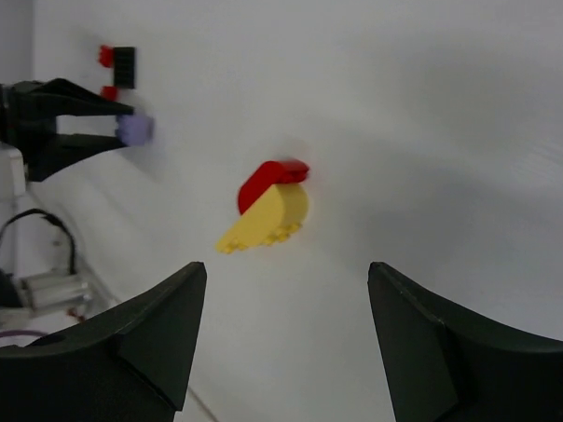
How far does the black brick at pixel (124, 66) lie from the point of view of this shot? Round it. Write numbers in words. forty-five centimetres
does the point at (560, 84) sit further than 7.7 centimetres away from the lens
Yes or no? yes
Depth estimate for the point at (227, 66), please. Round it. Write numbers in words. thirty-four centimetres
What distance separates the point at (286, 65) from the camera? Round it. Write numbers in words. thirty centimetres
